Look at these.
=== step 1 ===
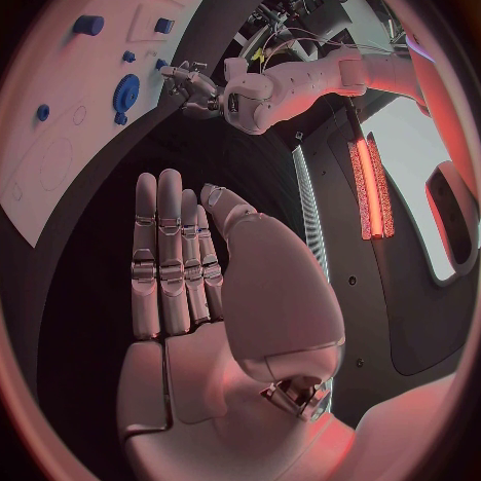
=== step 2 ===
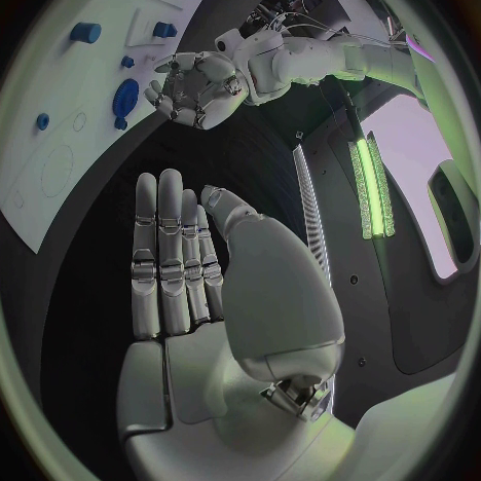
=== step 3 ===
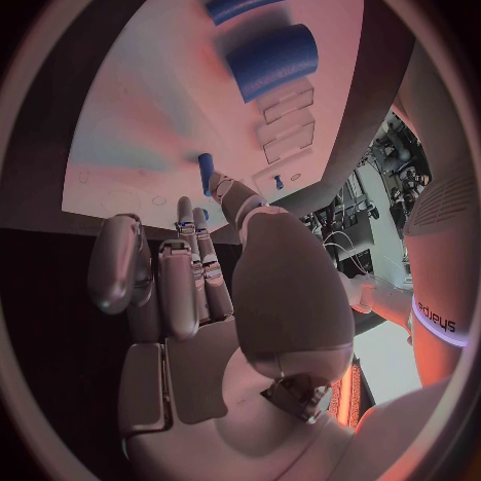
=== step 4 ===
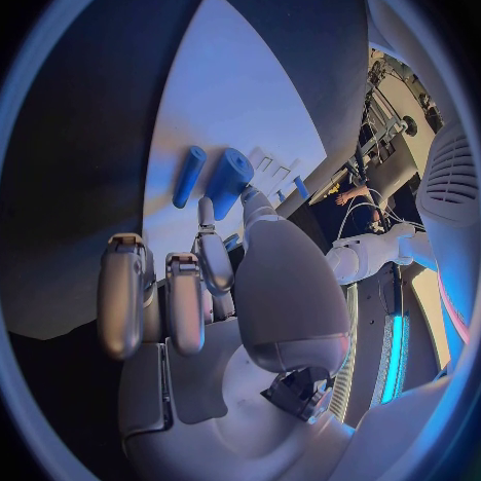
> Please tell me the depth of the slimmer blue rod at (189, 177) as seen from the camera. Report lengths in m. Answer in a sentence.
The range from the camera to the slimmer blue rod at (189, 177) is 0.10 m.
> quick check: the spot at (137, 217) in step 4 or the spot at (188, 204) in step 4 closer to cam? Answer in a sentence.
Of the spot at (137, 217) in step 4 and the spot at (188, 204) in step 4, the lower depth value goes to the spot at (137, 217) in step 4.
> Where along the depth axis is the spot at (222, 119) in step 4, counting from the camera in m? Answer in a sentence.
From the lens, the spot at (222, 119) in step 4 is about 0.09 m away.
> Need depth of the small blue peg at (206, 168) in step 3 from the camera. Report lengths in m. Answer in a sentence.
Looking through the camera, the small blue peg at (206, 168) in step 3 is about 0.14 m away.
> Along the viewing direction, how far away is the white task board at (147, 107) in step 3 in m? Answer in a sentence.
The white task board at (147, 107) in step 3 is at a depth of 0.08 m.
